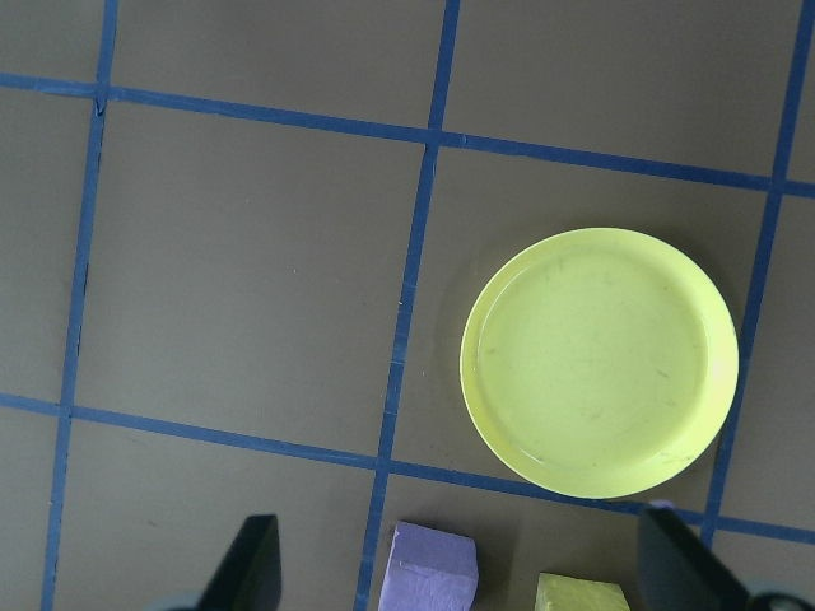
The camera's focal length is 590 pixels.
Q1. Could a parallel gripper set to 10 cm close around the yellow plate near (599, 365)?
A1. no

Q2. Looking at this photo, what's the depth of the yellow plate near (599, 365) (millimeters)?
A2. 412

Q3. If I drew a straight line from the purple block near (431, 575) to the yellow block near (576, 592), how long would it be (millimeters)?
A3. 111

